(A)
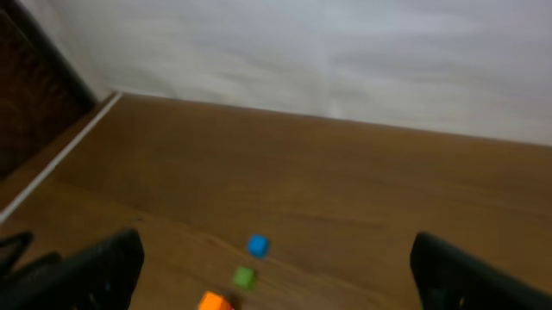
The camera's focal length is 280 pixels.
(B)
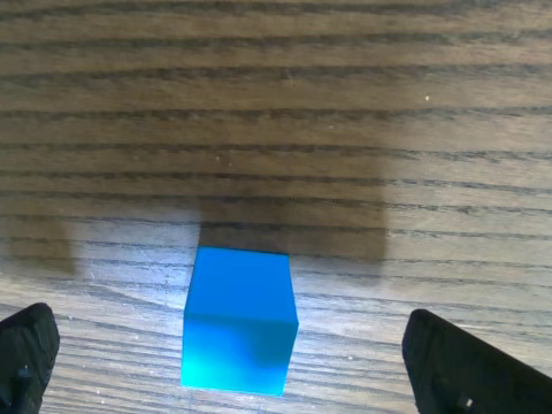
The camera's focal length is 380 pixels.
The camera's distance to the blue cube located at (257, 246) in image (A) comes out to 19.2 inches.
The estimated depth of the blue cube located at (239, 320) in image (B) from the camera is 3.3 inches.
